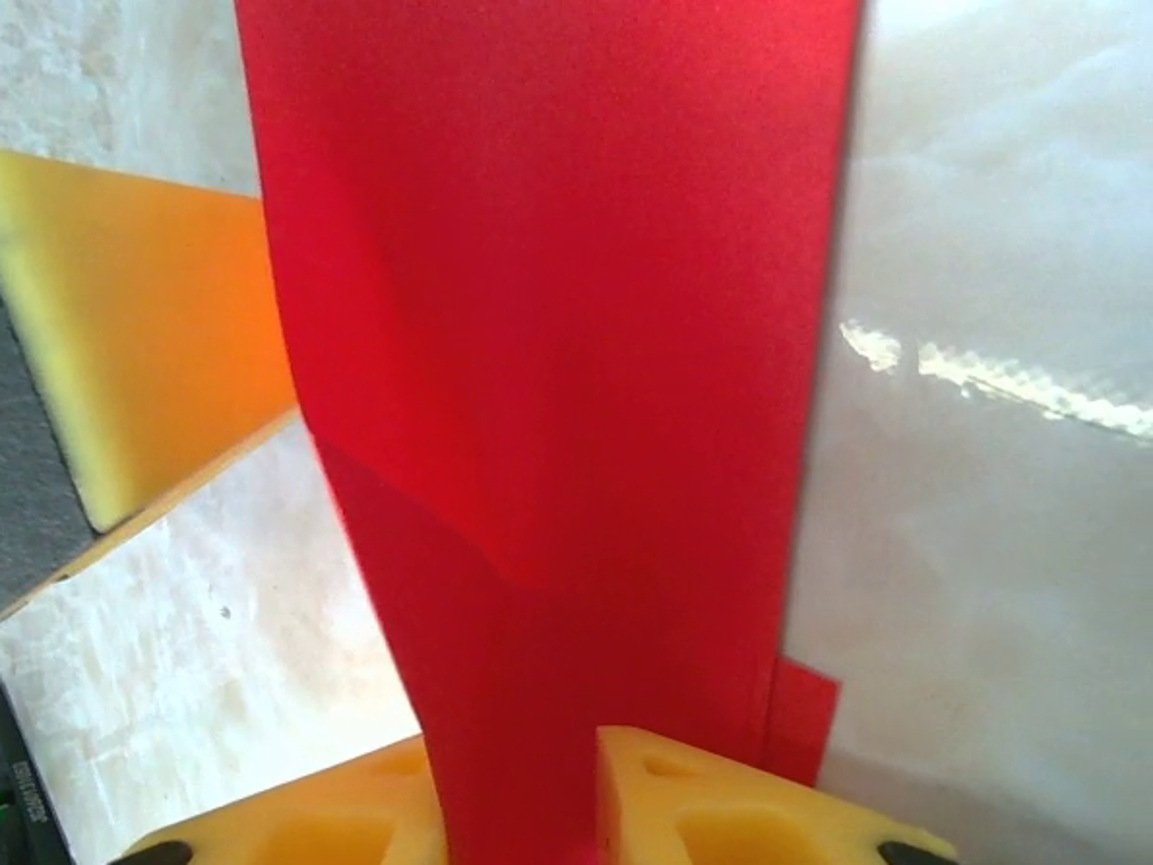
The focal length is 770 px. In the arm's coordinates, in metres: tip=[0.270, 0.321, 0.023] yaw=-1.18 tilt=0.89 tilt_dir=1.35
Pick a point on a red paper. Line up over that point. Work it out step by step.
Red paper: pixel (547, 214)
Where the gripper would land: (553, 756)
Gap right in the image ~ 0.001 m
Gap up in the image ~ 0.066 m
Image right, in the arm's axes = (cos(yaw), sin(yaw)) = (cos(-1.18), sin(-1.18)) = (0.381, -0.925)
Image up, in the arm's axes = (-sin(yaw), cos(yaw)) = (0.925, 0.381)
Move = gap right * image right + gap up * image up = 0.001 * (0.381, -0.925) + 0.066 * (0.925, 0.381) = (0.061, 0.024) m
Target = tip + move = (0.270, 0.321) + (0.061, 0.024) = (0.331, 0.345) m
Length of the move = sqrt(0.061**2 + 0.024**2) = 0.066 m
Lined up already (within 0.02 m)? 0.066 >= 0.02, so no
